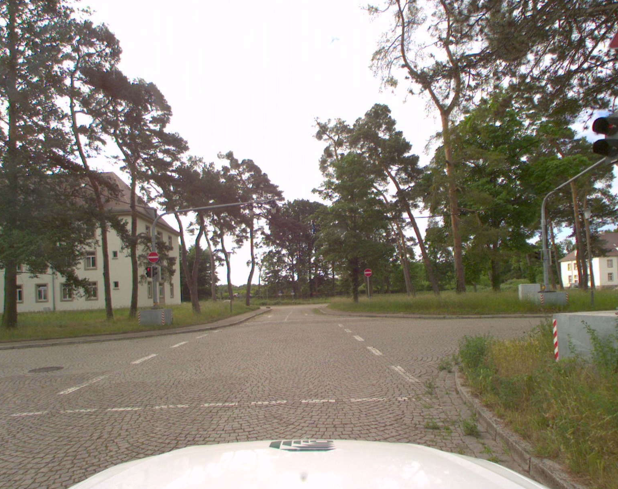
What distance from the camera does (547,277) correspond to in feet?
73.6

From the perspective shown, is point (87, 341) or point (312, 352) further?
point (87, 341)

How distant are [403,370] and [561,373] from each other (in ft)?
10.6

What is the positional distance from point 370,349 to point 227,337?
22.0ft

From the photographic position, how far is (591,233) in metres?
61.4

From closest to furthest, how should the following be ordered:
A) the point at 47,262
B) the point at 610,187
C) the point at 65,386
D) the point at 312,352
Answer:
the point at 65,386
the point at 312,352
the point at 47,262
the point at 610,187

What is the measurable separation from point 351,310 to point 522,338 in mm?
24997

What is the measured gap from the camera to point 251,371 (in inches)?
301

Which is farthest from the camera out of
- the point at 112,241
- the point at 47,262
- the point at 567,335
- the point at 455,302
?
the point at 112,241

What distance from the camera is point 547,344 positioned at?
230 inches

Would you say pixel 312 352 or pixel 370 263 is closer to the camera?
pixel 312 352

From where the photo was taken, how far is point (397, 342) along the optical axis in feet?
37.6

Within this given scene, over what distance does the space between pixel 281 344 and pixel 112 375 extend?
517 centimetres

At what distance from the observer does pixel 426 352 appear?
9570 millimetres

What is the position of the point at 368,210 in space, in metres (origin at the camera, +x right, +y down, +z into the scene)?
(4.87, -2.64, 32.93)

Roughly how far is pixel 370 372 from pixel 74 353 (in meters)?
10.0

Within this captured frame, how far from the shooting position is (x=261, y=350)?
1076cm

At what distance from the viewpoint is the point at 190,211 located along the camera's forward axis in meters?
22.4

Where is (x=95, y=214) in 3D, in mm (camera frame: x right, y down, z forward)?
(-12312, -1680, 22447)

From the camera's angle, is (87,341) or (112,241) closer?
(87,341)

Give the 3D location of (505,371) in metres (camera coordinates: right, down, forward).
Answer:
(2.72, 1.74, 5.35)

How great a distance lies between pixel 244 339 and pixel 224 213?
13.7 m

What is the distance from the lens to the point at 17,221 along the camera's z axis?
19.7m
